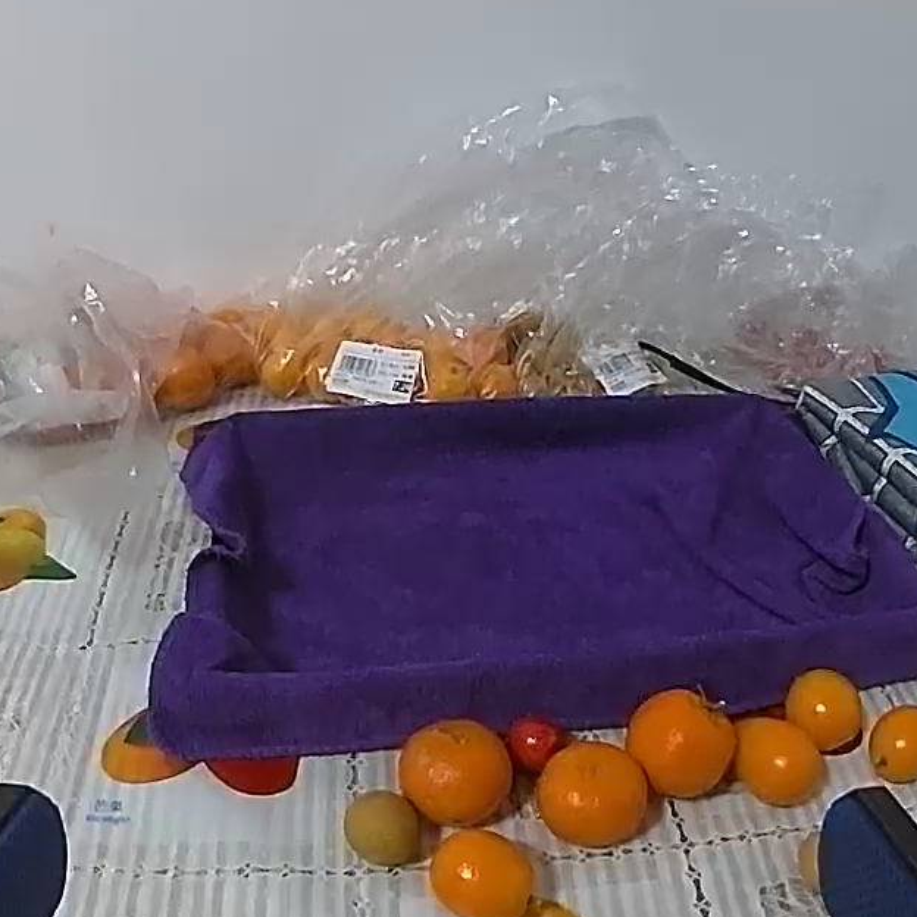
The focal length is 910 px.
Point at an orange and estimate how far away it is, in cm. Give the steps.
Position in the image: (456, 764)
Edges: (397, 772), (512, 772)
Size in pixels = 512 - 397 = 115 px
True size ~ 4.1 cm
Distance from the camera = focal length * true size / size in pixels = 910 * 4.1 / 115 = 32.4 cm
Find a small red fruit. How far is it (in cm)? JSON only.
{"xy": [537, 738], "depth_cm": 33.8}
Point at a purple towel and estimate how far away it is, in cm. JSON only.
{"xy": [570, 559], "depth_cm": 45.0}
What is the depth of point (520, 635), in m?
0.406
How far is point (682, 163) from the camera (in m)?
0.602
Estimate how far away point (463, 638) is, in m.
0.404
